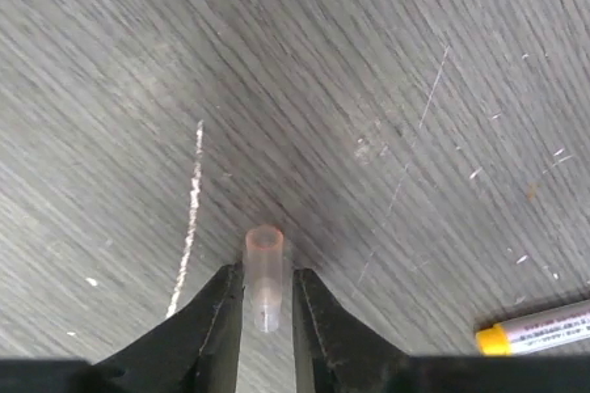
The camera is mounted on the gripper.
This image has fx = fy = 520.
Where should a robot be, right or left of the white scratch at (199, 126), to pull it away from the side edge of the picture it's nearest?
Right
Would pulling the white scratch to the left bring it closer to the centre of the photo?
No
